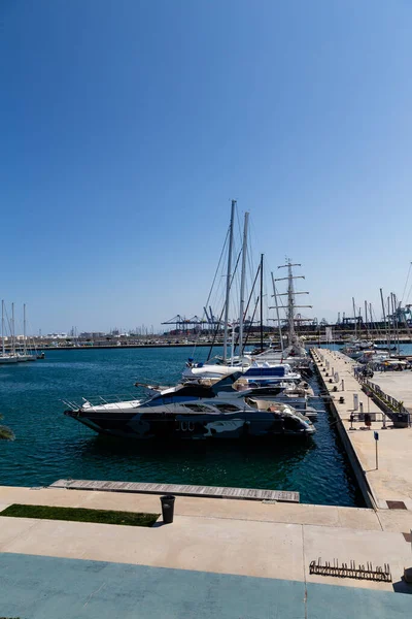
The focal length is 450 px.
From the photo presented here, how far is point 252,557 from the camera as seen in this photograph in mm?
10070

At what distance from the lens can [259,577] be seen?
9203 mm

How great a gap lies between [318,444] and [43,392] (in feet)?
120

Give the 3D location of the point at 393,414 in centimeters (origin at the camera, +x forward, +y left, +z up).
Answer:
(2459, -1023, -569)

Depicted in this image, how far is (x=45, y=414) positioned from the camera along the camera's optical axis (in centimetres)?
3697

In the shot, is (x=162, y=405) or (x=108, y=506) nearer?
(x=108, y=506)

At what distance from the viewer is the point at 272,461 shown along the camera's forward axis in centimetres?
2264

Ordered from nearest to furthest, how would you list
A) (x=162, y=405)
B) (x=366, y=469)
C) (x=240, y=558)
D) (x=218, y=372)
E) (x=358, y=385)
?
1. (x=240, y=558)
2. (x=366, y=469)
3. (x=162, y=405)
4. (x=218, y=372)
5. (x=358, y=385)

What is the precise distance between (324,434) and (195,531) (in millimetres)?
18282

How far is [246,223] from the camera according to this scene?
43750 millimetres

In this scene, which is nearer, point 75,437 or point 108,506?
point 108,506

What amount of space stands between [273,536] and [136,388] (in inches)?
1683

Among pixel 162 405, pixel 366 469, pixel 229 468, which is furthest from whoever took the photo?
pixel 162 405

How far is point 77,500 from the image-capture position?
14547mm

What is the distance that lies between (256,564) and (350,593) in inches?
81.9

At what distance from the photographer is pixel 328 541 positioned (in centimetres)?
1085

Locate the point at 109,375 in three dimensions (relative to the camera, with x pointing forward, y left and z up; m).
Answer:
(75.31, 16.06, -10.90)

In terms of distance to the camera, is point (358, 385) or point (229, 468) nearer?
point (229, 468)

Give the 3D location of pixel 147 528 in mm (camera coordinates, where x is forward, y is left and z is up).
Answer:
(11883, 1531, -5758)

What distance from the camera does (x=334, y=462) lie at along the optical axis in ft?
72.2

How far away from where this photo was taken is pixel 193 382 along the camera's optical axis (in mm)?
30453

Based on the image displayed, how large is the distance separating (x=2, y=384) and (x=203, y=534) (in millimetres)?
59653

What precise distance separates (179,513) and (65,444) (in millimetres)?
15978
